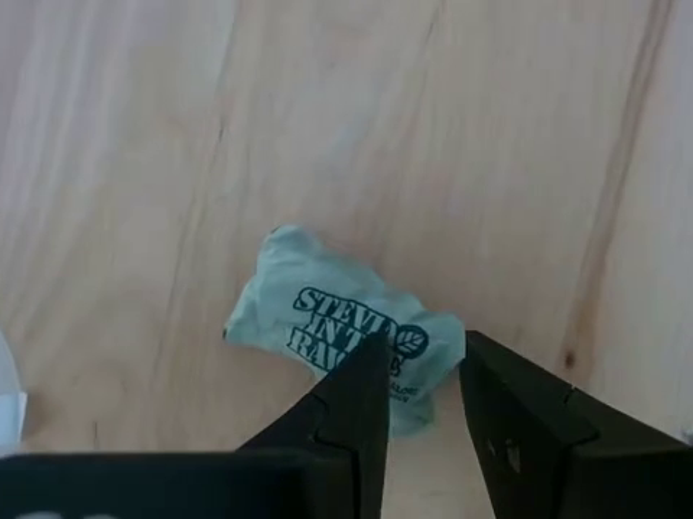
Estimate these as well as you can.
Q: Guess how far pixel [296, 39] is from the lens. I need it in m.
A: About 0.109 m
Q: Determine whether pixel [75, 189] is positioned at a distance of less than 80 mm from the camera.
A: No
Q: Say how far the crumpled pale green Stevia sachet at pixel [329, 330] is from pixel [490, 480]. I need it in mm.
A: About 44 mm
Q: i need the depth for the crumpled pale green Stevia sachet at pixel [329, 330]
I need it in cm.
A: About 10.5 cm
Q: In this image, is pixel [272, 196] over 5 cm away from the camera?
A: Yes
